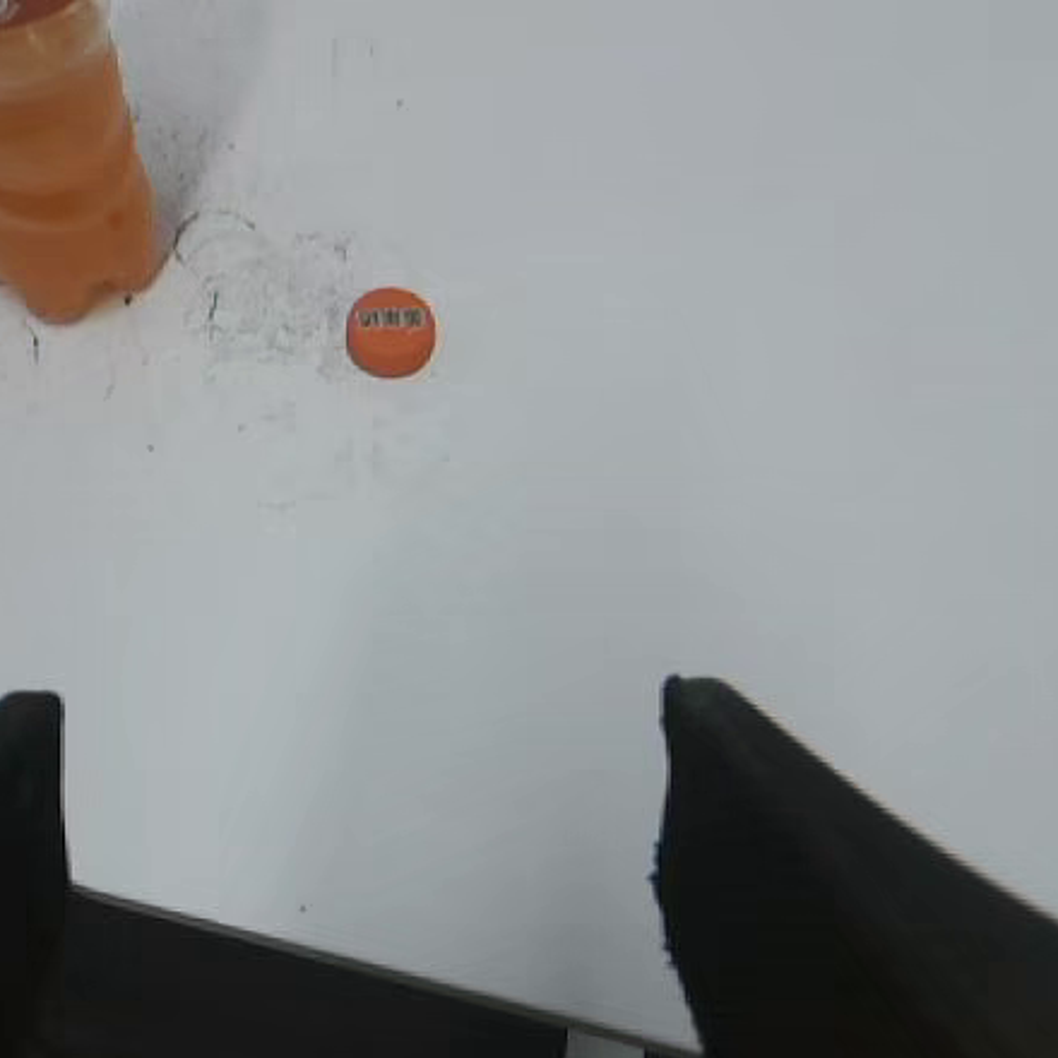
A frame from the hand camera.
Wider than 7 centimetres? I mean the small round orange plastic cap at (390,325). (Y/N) N
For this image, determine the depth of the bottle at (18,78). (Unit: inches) About 11.8 inches from the camera.
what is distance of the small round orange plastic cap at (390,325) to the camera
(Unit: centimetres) Roughly 37.2 centimetres.
